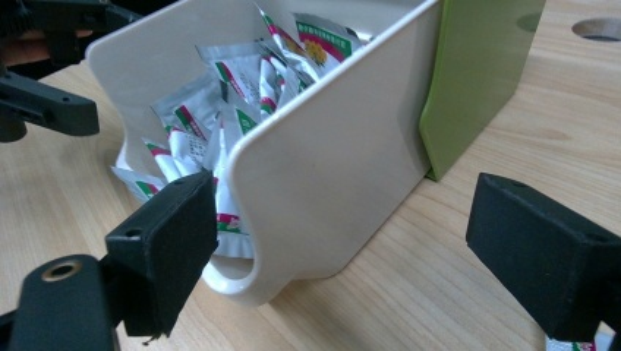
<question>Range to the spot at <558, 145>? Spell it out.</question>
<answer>Twenty-one centimetres</answer>
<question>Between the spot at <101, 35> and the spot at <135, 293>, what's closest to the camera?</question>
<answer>The spot at <135, 293></answer>
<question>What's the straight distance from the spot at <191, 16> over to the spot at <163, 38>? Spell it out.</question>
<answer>Two centimetres</answer>
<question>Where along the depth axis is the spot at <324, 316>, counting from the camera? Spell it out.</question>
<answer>Sixteen centimetres</answer>
